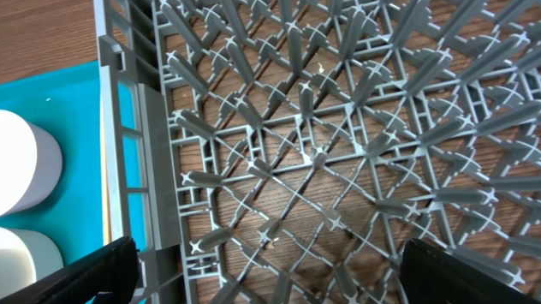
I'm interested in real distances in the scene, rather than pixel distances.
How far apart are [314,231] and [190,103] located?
0.657ft

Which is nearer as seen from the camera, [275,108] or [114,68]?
[114,68]

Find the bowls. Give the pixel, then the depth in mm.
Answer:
(23,161), 288 mm

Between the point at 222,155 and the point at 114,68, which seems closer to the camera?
the point at 114,68

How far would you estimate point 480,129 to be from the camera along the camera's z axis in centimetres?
25.8

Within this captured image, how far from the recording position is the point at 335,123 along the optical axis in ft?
0.959

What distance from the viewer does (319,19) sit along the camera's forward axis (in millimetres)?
314

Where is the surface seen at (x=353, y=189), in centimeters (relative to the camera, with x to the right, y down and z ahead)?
(8.4, 3.8, 28.4)

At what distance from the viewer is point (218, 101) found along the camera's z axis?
32.1 cm

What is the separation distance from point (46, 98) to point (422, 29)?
0.460 metres

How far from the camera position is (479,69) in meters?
0.245

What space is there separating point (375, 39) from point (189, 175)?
0.769 feet

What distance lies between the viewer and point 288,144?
0.283 m

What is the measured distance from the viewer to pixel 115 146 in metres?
0.221

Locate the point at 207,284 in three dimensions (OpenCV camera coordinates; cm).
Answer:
(-6.6, 13.9, 29.0)

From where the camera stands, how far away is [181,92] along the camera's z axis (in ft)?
1.081

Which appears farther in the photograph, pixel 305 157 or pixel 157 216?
pixel 305 157

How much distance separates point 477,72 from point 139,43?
33.5 centimetres
